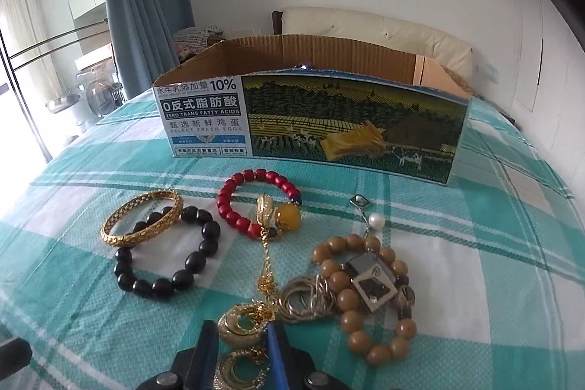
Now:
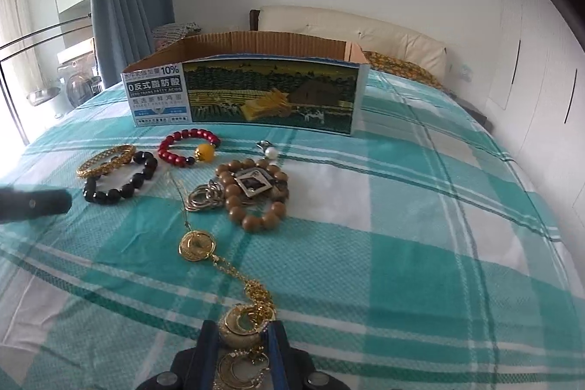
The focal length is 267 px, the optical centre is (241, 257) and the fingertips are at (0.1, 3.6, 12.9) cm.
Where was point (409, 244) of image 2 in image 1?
[520, 351]
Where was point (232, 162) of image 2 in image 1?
[333, 239]
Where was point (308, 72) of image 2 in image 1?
[413, 104]
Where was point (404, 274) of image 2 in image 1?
out of view
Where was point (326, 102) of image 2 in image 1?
[428, 144]
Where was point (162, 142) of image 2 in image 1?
[220, 190]
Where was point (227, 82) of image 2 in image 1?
[305, 107]
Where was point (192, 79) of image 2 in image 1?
[255, 99]
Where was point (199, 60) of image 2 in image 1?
[265, 74]
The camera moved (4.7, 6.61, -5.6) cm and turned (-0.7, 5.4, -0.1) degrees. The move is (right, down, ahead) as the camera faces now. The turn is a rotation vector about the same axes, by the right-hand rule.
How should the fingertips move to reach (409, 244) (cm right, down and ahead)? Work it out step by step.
Same point in image 1: (520, 351)
Lens distortion: too large to triangulate
Depth by eye ≈ 15.7 cm
Right of the camera ≈ 11.6 cm
Down from the camera ≈ -0.9 cm
From the fingertips = (right, down, depth) − fingertips = (11.6, -0.9, 15.7) − (0.1, 3.6, 12.9) = (11.5, -4.5, 2.8) cm
Between the fingers? no
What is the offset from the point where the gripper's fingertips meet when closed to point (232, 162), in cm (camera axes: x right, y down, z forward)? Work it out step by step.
Same point in image 1: (333, 239)
Lens distortion: small
With the camera's turn undone = (333, 239) rotated by (0.7, -5.4, 0.1) degrees = (306, 236)
Disparity in x = 306 − 232 = 74 px
Pixels from centre = 306 − 241 = 65 px
Depth = (focal length × move right − pixels from centre × move ahead) ÷ disparity = (267 × 4.7 − 65 × (-5.6)) ÷ 74 = (1254.9 − (-364)) ÷ 74 = 1618.9 ÷ 74 = 21.9 cm
Right of the camera ≈ -0.7 cm
Down from the camera ≈ -8.1 cm
From the fingertips = (right, down, depth) − fingertips = (-0.7, -8.1, 21.9) − (0.1, 3.6, 12.9) = (-0.8, -11.7, 9.0) cm
Between the fingers? no
